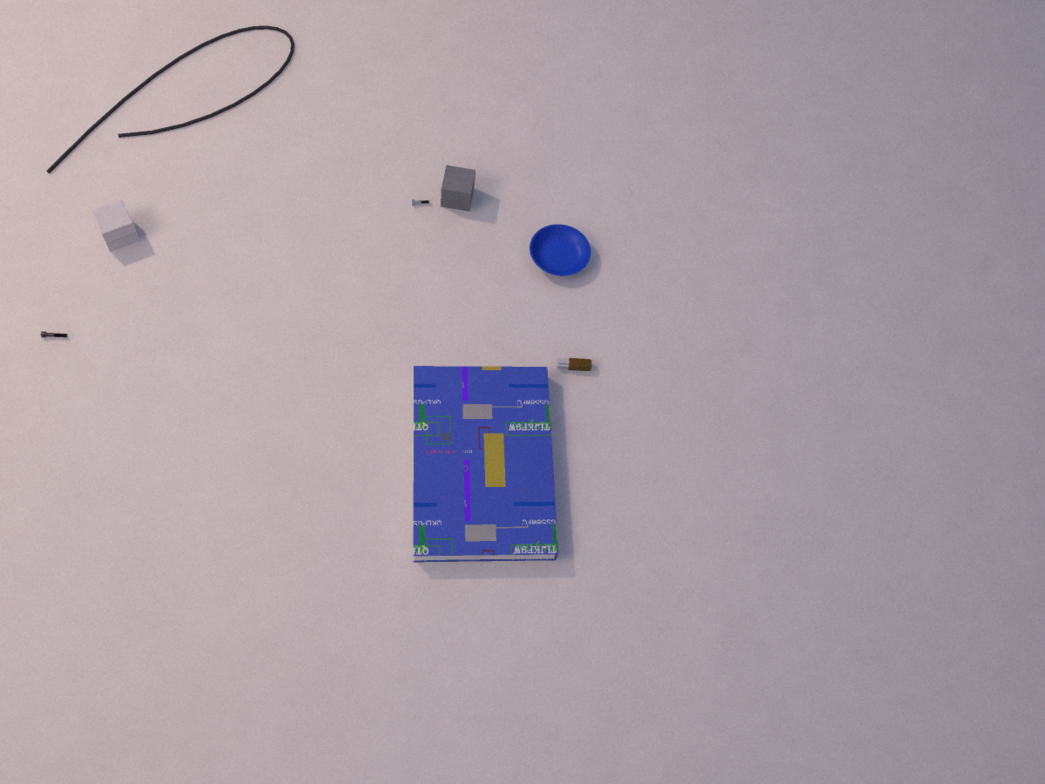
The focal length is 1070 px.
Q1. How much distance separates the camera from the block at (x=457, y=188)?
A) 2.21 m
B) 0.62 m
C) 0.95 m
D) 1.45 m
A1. D)

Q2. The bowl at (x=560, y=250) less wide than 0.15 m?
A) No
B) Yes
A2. B)

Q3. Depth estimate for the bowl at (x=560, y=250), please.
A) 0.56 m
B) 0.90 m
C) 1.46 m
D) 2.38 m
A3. C)

